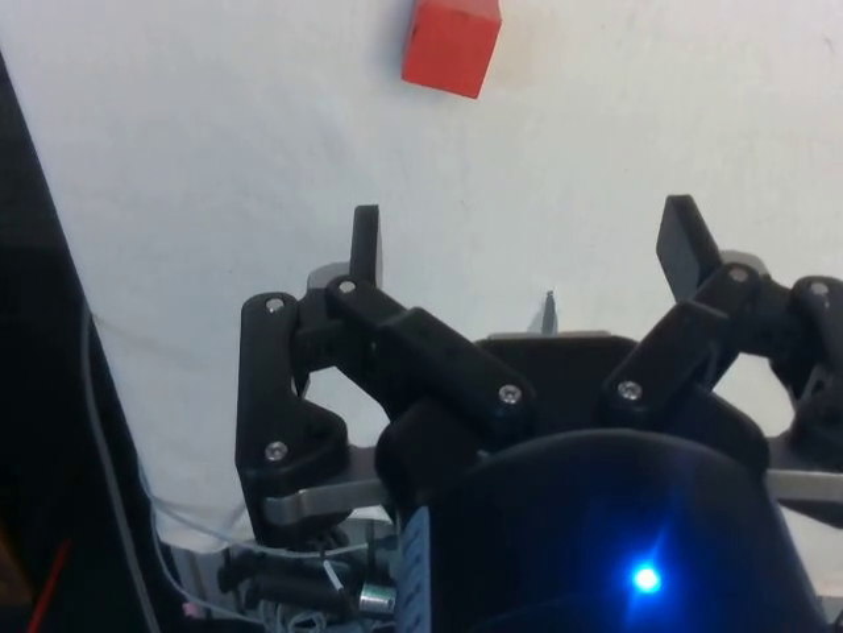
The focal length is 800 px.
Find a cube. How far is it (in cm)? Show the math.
Pixel: (451, 44)
Edges: (407, 33), (493, 51)
Size in pixels = √((493 − 407)² + (51 − 33)²) = 88 px
True size ≈ 5.2 cm
Distance from the camera = focal length × true size / size in pixels = 800 × 5.2 / 88 = 47.3 cm
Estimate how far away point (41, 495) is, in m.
1.409
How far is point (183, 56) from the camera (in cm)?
53.2
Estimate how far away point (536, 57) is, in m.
0.528
